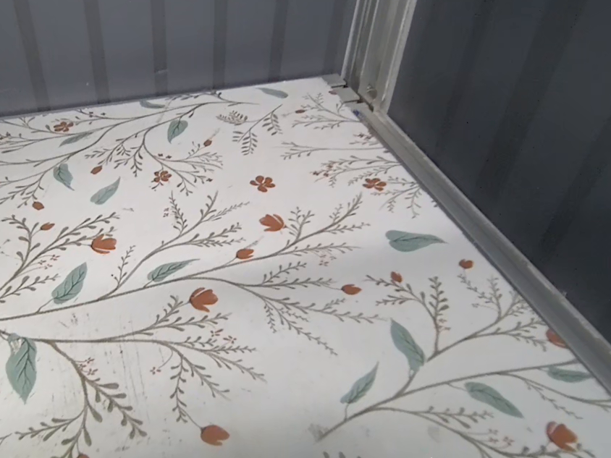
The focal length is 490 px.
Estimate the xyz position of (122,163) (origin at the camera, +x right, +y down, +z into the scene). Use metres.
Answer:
(-0.135, -0.046, 0.341)

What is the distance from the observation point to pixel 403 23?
482 millimetres

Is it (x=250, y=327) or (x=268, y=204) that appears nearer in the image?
(x=250, y=327)

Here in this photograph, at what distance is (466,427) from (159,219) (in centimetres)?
19.4

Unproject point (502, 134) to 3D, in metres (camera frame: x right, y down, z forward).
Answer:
(0.130, -0.060, 0.399)

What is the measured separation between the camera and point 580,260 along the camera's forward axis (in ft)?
1.162

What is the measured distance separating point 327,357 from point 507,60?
0.249m

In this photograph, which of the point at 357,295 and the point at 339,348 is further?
the point at 357,295

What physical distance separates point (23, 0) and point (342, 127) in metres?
0.275

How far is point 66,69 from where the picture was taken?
0.409 metres

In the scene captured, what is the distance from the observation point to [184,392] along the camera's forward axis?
0.706ft

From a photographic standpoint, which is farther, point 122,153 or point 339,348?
point 122,153

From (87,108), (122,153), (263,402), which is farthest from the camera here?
(87,108)

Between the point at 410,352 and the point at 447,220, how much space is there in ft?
0.347

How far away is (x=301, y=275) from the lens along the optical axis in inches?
11.13

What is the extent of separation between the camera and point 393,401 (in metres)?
0.233

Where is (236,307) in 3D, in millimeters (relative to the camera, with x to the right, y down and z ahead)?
(-38, 40, 258)

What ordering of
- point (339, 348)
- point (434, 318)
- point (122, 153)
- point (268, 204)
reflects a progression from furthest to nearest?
1. point (122, 153)
2. point (268, 204)
3. point (434, 318)
4. point (339, 348)

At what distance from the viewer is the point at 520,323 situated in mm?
280

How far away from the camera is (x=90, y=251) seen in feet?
0.890

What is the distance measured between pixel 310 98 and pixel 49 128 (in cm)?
22.2

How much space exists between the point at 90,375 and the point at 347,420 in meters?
0.120

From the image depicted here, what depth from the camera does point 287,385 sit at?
0.752 ft
